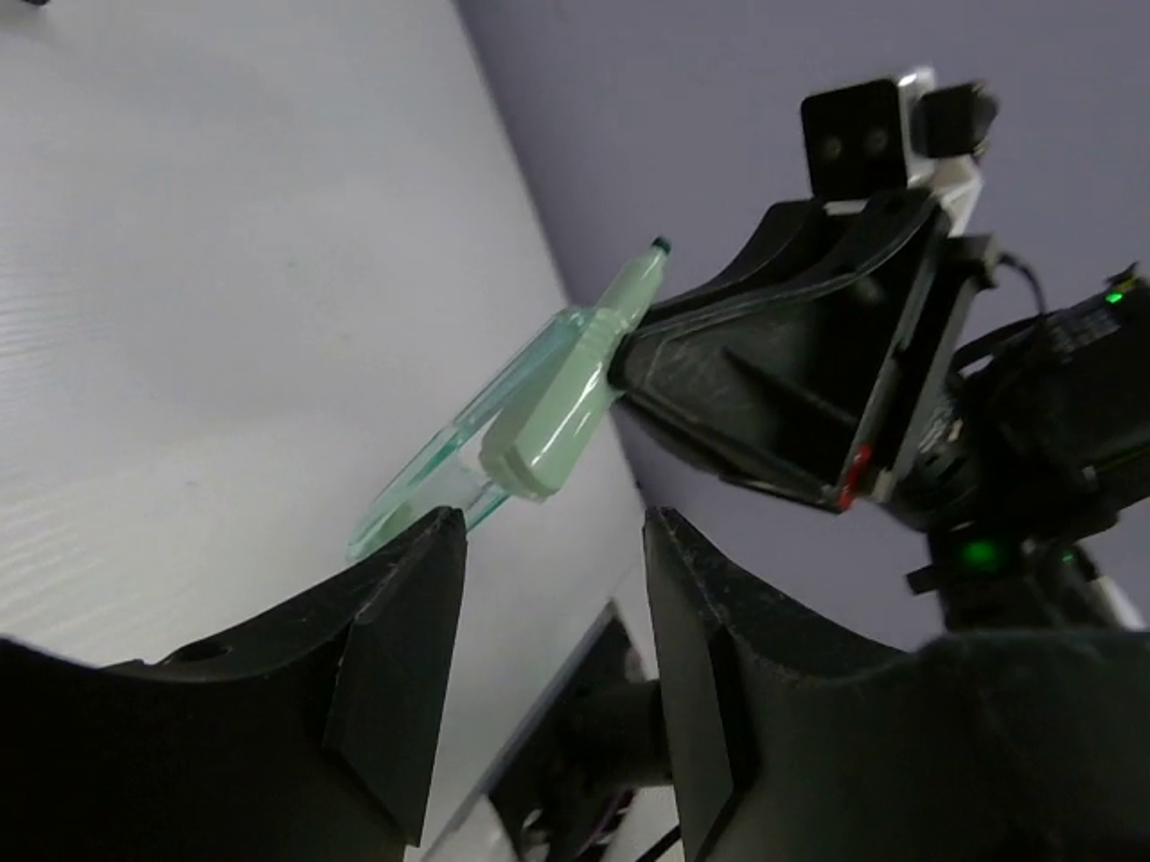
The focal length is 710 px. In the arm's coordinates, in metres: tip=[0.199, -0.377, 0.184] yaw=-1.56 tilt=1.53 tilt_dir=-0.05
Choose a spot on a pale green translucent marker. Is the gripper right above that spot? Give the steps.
Pale green translucent marker: at (516, 440)
Spot straight below the gripper: (98, 658)
Offset right in the picture ≈ -0.008 m (as if seen from straight overhead; perspective puts the point's pixel right of the landing spot)
Offset up in the picture ≈ 0.017 m
Picture right, in the arm's axes = (cos(yaw), sin(yaw)) = (cos(-1.56), sin(-1.56)) = (0.011, -1.000)
Picture up, in the arm's axes = (-sin(yaw), cos(yaw)) = (1.000, 0.011)
Move = offset right × picture right + offset up × picture up = -0.008 × (0.011, -1.000) + 0.017 × (1.000, 0.011) = (0.017, 0.008) m
Goal = tip + move = (0.199, -0.377) + (0.017, 0.008) = (0.216, -0.369) m
Length of the move = √(0.017² + 0.008²) = 0.019 m
Lined up (within 0.02 m)? 0.019 < 0.02, so yes
